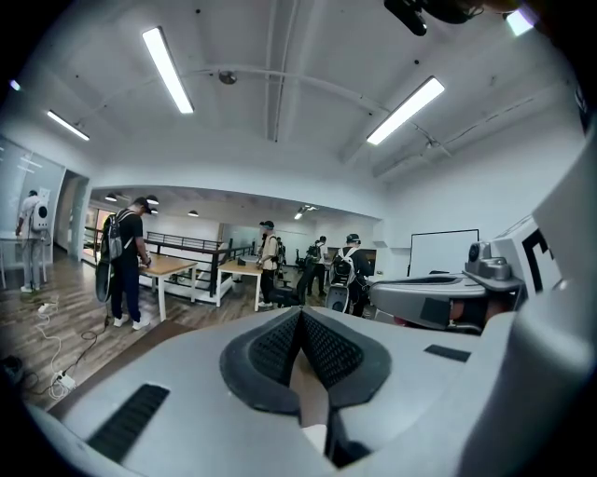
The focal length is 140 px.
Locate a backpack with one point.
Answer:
(114, 239)

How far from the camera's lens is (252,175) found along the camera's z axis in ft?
7.981

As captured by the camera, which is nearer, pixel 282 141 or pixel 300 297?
pixel 300 297

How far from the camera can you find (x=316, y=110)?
5.892ft

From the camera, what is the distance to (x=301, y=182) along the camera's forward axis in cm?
262.3

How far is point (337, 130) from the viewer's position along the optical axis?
85.48 inches

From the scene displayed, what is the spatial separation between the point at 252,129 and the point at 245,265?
280.3 cm

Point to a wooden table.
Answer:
(168, 268)

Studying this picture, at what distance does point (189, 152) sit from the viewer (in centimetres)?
216.5

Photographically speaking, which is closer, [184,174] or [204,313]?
[204,313]

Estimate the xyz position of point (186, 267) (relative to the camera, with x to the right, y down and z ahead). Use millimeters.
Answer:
(-1709, 447, 1760)

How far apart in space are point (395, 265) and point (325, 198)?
7.022 ft

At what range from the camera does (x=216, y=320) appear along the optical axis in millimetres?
1755

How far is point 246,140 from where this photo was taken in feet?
7.906

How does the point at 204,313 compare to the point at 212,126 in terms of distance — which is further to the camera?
the point at 212,126

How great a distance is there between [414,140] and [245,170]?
123.72 inches

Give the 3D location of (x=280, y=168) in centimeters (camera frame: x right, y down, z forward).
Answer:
(-37.7, -136.3, 254.8)

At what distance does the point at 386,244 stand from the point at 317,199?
1871mm

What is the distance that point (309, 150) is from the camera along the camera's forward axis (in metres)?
2.680
